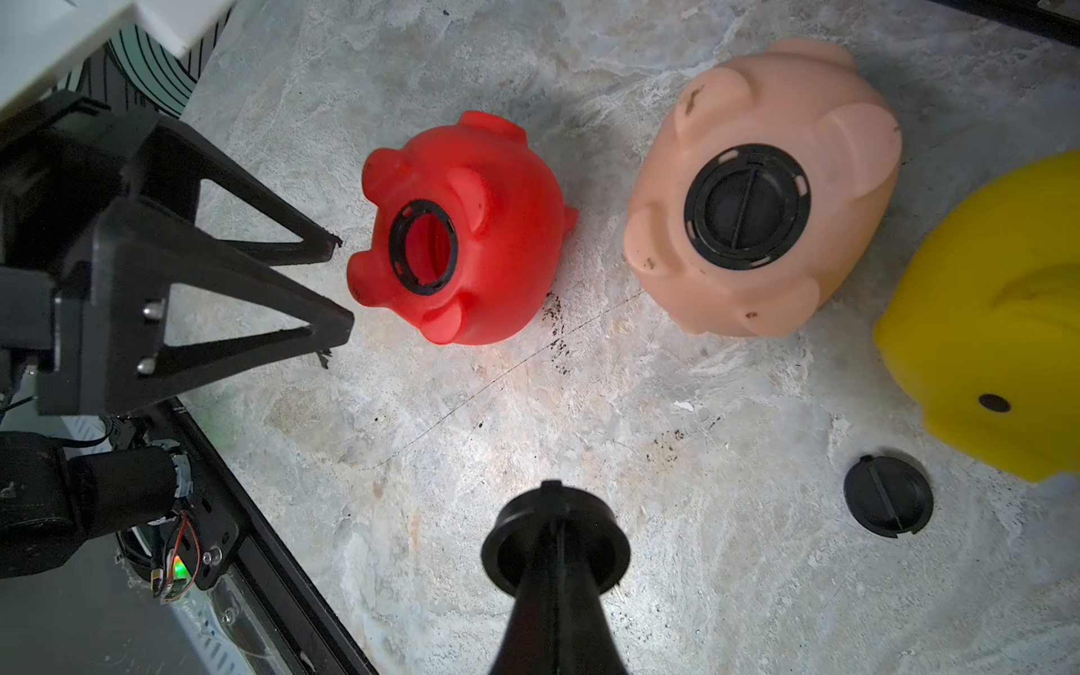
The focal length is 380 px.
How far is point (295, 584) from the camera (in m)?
0.313
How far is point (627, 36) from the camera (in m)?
0.267
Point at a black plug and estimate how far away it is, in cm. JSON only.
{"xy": [514, 516], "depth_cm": 8.8}
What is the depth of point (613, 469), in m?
0.243
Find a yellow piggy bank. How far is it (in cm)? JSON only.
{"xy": [993, 327], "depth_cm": 12.8}
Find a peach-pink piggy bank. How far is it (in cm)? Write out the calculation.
Location: (759, 223)
Edge pixels: (657, 135), (868, 241)
Apparent span = √((868 − 657)² + (241 − 135)²) = 236 px
Physical span ≈ 8.9 cm
Distance = focal length × physical span / apparent span = 380 × 8.9 / 236 = 14.3 cm
